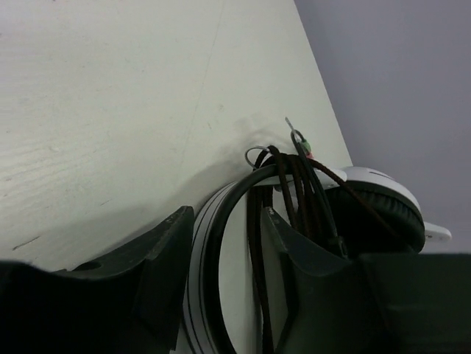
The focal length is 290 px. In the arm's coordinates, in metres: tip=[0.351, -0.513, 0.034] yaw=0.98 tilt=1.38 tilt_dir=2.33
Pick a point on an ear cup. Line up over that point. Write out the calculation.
Ear cup: at (365, 236)
Going straight down, the gripper lands at: (226, 212)
Error right in the picture ~ 0.117 m
Error up in the picture ~ 0.001 m
Picture right, in the arm's axes = (cos(yaw), sin(yaw)) = (cos(0.98), sin(0.98)) = (0.557, 0.830)
Picture up, in the arm's axes = (-sin(yaw), cos(yaw)) = (-0.830, 0.557)
Move = error right * picture right + error up * picture up = 0.117 * (0.557, 0.830) + 0.001 * (-0.830, 0.557) = (0.064, 0.098) m
Goal = tip + move = (0.351, -0.513) + (0.064, 0.098) = (0.415, -0.415) m
Length of the move = sqrt(0.064**2 + 0.098**2) = 0.117 m
Lined up to begin with (within 0.02 m)? 0.117 >= 0.02, so no
